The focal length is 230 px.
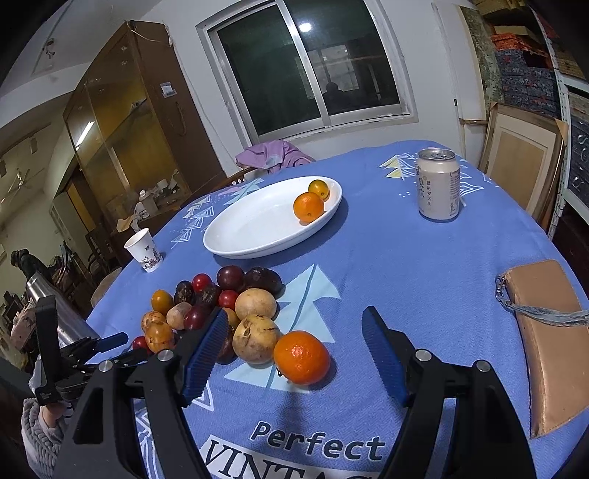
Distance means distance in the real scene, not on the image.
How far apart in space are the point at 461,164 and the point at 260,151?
106.2 centimetres

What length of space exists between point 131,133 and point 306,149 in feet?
4.19

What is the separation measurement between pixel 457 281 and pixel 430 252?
0.05 metres

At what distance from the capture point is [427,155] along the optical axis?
0.24 m

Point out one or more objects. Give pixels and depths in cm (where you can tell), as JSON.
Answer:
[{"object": "white oval plate", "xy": [257, 228], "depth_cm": 40.9}, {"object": "mandarin", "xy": [302, 357], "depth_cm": 14.8}, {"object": "drink can", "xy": [438, 184], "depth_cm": 23.8}, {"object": "tan wallet", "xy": [549, 331]}]

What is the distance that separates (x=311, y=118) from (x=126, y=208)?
1757 millimetres

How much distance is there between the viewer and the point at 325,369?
15.2cm

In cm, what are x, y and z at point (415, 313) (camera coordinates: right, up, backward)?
(11.1, -5.8, -18.4)

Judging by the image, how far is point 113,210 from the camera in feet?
5.03

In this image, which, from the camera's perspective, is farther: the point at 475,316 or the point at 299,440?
the point at 475,316

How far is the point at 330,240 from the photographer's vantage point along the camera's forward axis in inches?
12.57

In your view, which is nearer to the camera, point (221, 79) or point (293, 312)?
point (293, 312)

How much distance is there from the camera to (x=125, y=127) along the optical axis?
3.492ft

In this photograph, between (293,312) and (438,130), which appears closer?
(293,312)

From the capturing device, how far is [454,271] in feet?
0.66

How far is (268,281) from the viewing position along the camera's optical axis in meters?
0.25

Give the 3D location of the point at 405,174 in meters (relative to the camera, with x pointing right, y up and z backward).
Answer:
(0.224, 0.158, -0.409)

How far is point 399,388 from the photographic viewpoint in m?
0.06
